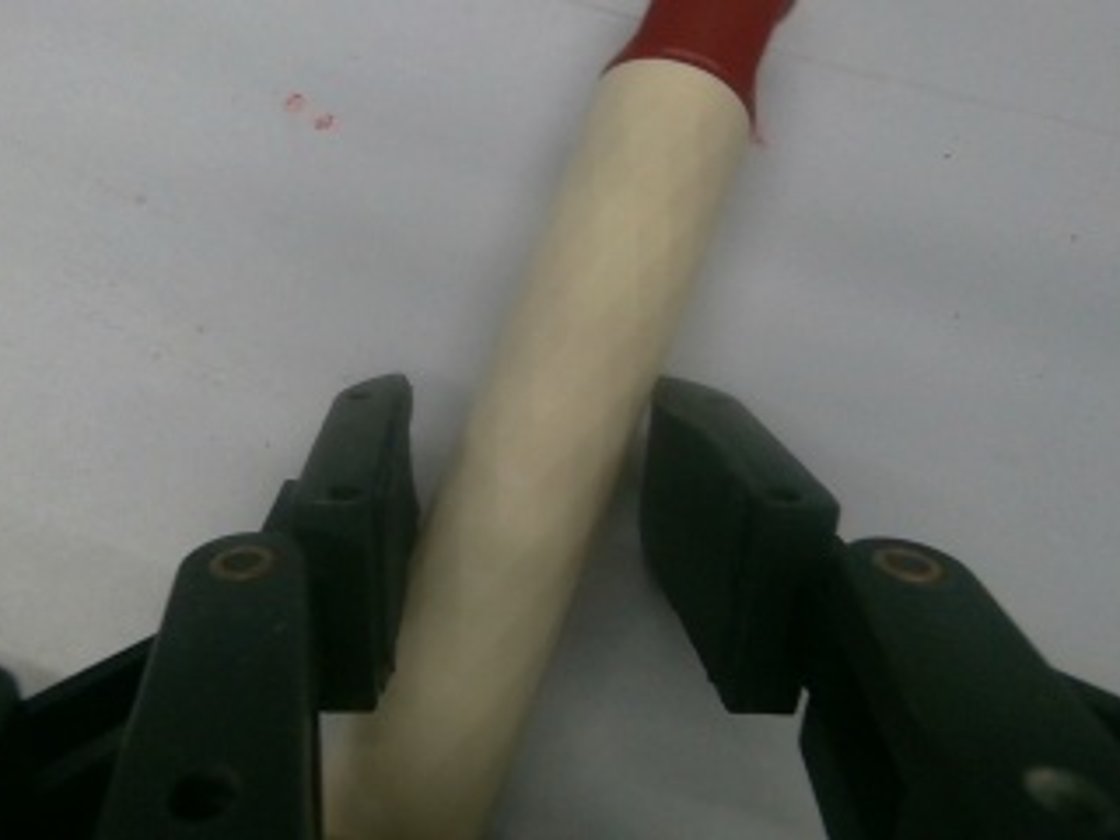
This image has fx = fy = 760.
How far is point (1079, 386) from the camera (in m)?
0.113
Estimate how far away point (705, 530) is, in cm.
7.9
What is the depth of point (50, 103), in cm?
12.4
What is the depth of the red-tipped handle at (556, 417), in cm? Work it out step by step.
Actual size: about 1.8 cm
Edge pixels: (480, 388), (624, 444)
Size in pixels = sqrt((624 - 480)^2 + (444 - 388)^2) = 155 px
Depth = focal length * actual size / size in pixels = 760 * 1.8 / 155 = 8.8 cm
